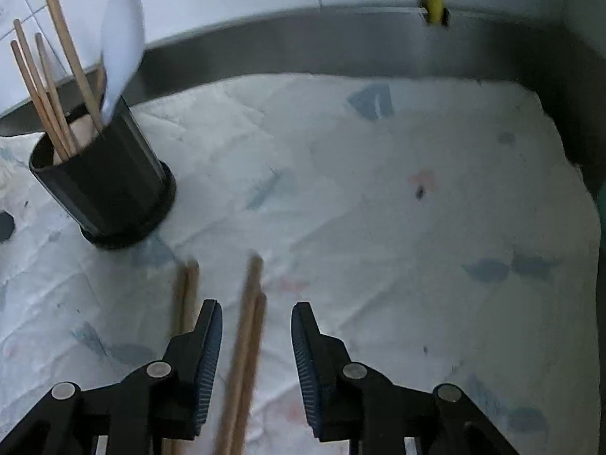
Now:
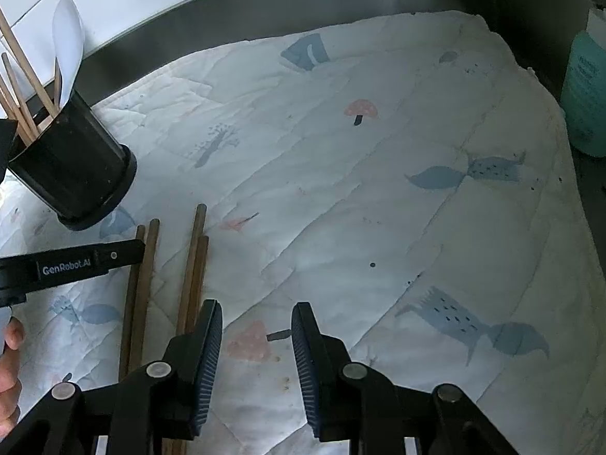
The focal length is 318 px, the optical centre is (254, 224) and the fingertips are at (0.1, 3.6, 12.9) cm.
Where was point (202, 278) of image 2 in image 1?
[259, 343]
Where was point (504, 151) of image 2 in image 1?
[546, 252]
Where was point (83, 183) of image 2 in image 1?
[114, 199]
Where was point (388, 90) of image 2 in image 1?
[449, 164]
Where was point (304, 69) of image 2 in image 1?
[366, 119]
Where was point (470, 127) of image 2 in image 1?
[521, 221]
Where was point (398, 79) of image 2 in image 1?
[459, 152]
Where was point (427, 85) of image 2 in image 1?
[486, 165]
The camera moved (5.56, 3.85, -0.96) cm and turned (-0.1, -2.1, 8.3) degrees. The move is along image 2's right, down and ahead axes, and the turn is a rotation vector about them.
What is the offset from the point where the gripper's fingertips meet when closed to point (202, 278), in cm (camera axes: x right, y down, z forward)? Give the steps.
Match in image 1: (259, 343)
Lens distortion: small
Corrected for the turn = (259, 343) rotated by (0.1, 2.1, -8.3) degrees = (288, 340)
Parallax in x = 288 − 202 = 86 px
Pixels from centre = 288 − 254 = 34 px
Depth = (focal length × move right − pixels from centre × move ahead) ÷ parallax = (318 × 5.56 − 34 × (-0.96)) ÷ 86 = (1768.08 − (-32.64)) ÷ 86 = 1800.72 ÷ 86 = 20.9 cm
Right of the camera = (x − centre x) × depth ÷ focal length = (202 − 254) × 20.9 ÷ 318 = -3.4 cm
Down from the camera = (y − centre y) × depth ÷ focal length = (278 − 224) × 20.9 ÷ 318 = 3.5 cm
Offset = (right, down, depth) − fingertips = (-3.4, 3.5, 20.9) − (0.1, 3.6, 12.9) = (-3.5, -0.1, 8.0) cm
Between the fingers? no
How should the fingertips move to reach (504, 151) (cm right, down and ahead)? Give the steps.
Match in image 1: (546, 252)
Lens distortion: too large to triangulate
Depth by eye ≈ 16.8 cm
Right of the camera ≈ 17.6 cm
Down from the camera ≈ -5.1 cm
Offset = (right, down, depth) − fingertips = (17.6, -5.1, 16.8) − (0.1, 3.6, 12.9) = (17.5, -8.7, 3.9) cm
Between the fingers? no
